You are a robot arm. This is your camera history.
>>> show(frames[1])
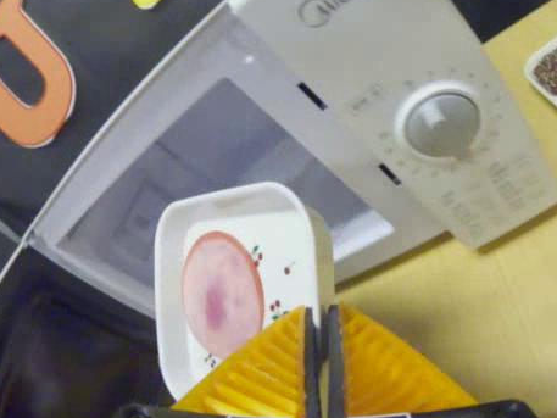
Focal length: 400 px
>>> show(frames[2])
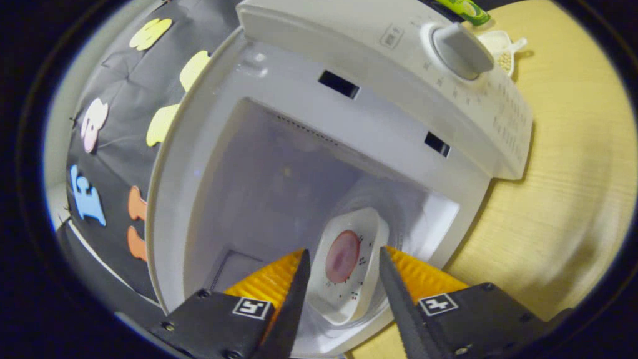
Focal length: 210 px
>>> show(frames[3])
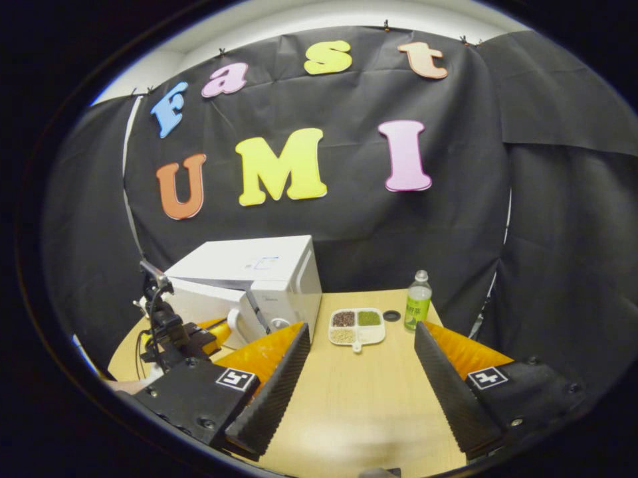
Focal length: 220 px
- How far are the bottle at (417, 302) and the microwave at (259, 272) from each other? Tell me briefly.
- 15.0 in or so.
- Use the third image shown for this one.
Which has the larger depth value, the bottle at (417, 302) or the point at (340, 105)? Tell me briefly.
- The point at (340, 105) is farther.
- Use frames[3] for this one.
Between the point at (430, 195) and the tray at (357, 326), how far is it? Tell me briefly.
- Close to 22.0 in.
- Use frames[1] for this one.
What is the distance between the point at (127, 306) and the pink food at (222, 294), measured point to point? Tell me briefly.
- I get 7.7 in.
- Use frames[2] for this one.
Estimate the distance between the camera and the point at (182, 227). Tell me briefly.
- I'd estimate 4.0 in.
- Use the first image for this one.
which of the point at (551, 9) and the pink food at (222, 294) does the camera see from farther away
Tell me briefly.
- The point at (551, 9) sits farther back.
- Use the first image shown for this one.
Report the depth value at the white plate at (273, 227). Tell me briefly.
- I'd estimate 8.0 in.
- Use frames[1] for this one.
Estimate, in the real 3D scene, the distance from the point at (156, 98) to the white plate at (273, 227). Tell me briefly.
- Estimated: 4.4 in.
